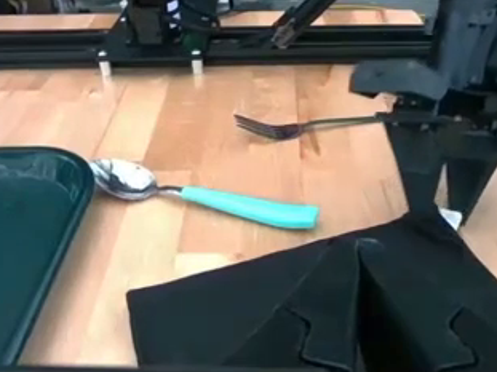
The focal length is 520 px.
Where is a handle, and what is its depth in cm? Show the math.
Position in the image: (286, 216)
Edge pixels: (183, 197), (315, 220)
Size in the image = sqrt((315 - 183)^2 + (220 - 197)^2) = 134 px
Real size: about 10.9 cm
Depth = focal length * real size / size in the image = 520 * 10.9 / 134 = 42.3 cm
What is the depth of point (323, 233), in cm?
39.2
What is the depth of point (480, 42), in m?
0.324
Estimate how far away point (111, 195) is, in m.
0.427
